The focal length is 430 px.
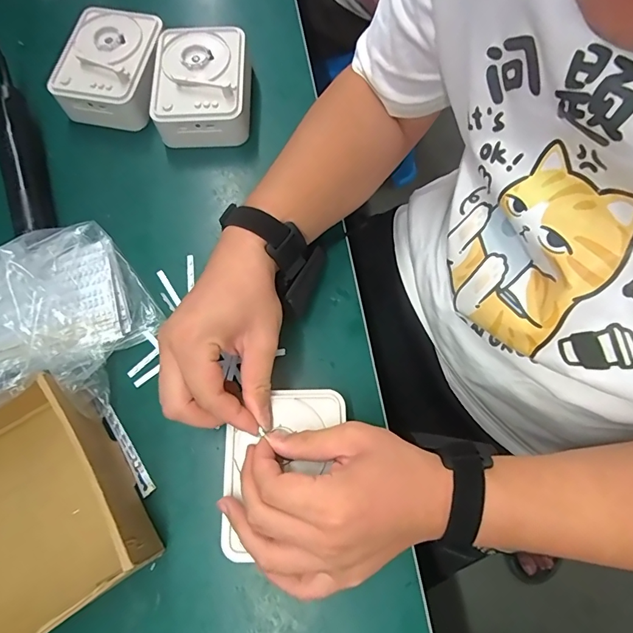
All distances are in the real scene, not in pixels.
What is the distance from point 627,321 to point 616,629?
1.05 meters

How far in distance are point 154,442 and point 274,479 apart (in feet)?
0.49

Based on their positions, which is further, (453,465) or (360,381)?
(360,381)

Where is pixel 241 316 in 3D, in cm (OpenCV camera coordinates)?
(-5.5, 0.0, 31.3)

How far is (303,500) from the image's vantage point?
10.63 inches

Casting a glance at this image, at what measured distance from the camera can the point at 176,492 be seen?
36.8cm

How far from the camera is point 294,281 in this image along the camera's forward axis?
15.08 inches

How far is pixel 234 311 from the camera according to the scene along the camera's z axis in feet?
1.02

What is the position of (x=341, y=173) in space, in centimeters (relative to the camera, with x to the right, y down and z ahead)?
(2.2, -12.8, 38.3)

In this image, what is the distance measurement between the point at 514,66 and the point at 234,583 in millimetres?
428

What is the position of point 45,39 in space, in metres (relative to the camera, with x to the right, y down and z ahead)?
(-0.344, -0.351, 0.542)

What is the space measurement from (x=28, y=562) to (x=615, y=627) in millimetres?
1173

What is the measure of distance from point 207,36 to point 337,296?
317mm

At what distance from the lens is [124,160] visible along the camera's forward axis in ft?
1.57

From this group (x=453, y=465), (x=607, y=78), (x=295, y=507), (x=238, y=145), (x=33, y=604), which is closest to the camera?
(x=607, y=78)

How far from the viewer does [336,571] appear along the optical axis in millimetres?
285

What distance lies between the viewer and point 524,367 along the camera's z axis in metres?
0.38

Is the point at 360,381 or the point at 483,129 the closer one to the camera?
the point at 483,129

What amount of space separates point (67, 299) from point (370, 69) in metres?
0.35

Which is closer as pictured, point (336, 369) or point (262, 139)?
point (336, 369)

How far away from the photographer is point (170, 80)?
44.8 cm

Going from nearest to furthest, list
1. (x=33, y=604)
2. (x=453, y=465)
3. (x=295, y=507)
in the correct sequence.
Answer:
(x=295, y=507)
(x=453, y=465)
(x=33, y=604)

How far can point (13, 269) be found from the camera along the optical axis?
35.5cm
